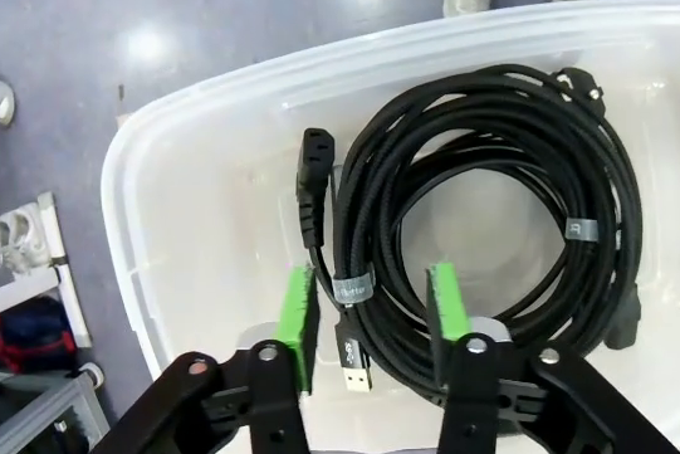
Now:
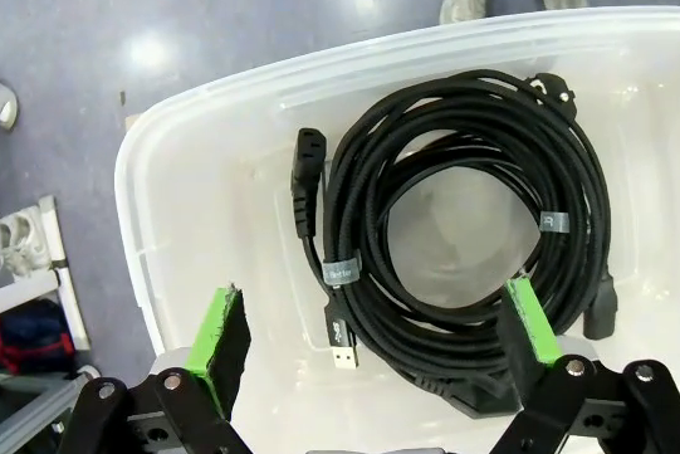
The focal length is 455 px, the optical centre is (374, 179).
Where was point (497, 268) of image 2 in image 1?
[515, 275]
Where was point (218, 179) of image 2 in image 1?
[215, 183]
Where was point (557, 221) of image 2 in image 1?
[584, 229]
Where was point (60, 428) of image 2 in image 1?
[63, 426]
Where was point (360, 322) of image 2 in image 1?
[373, 341]
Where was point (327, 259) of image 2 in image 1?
[338, 275]
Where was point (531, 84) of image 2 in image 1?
[557, 79]
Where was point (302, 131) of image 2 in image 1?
[308, 131]
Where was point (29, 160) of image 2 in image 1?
[27, 156]
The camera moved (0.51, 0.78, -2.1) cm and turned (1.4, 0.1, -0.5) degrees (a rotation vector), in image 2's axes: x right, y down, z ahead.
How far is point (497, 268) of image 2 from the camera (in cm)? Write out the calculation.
Match in image 1: (515, 275)
Lens distortion: small
Corrected for the turn = (515, 275) rotated by (-1.4, -0.1, 0.5) degrees = (514, 288)
Shift in y = 288 - 268 = 20 px
Pixels from centre = 288 - 179 = 109 px
Depth = (focal length * move down - pixels from centre * move ahead) / shift = (455 * 0.78 - 109 * (-2.1)) / 20 = (354.9 - (-228.9)) / 20 = 583.8 / 20 = 29.2 cm
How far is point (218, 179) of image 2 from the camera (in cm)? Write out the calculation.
Match in image 1: (215, 183)
Lens distortion: too large to triangulate
Estimated depth ≈ 27.0 cm
